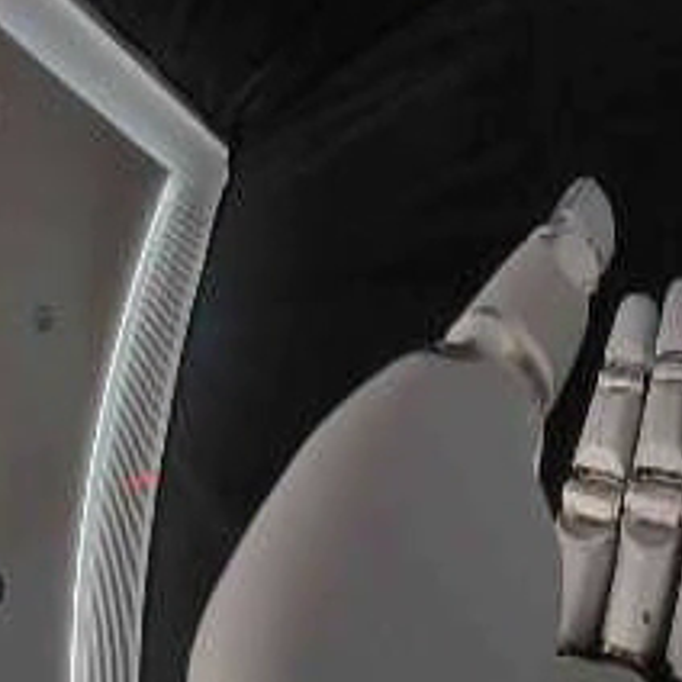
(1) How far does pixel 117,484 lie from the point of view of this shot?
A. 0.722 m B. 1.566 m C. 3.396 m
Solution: B.
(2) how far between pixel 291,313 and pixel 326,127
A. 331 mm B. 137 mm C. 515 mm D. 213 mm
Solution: C.
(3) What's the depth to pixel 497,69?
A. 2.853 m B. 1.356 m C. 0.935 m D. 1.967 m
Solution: C.
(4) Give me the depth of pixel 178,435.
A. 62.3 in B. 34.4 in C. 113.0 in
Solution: A.
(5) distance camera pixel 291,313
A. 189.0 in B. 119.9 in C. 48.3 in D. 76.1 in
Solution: C.
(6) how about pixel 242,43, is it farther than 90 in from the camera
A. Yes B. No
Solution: B.
